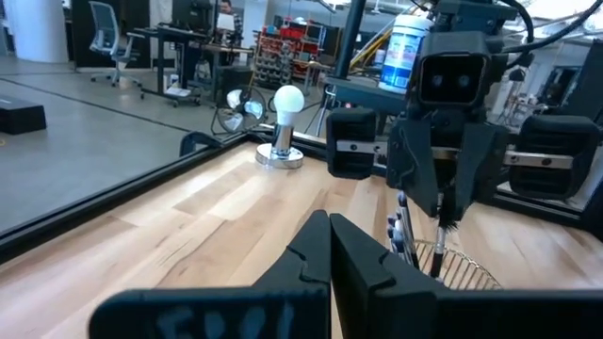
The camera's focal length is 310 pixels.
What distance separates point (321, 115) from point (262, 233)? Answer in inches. 31.3
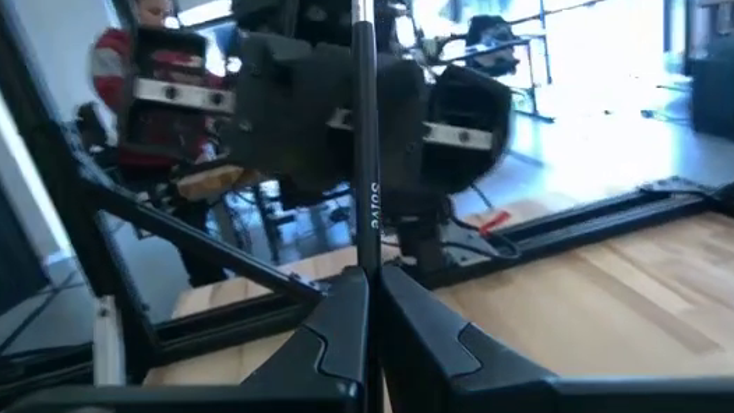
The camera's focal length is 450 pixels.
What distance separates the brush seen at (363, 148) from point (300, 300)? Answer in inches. 17.3
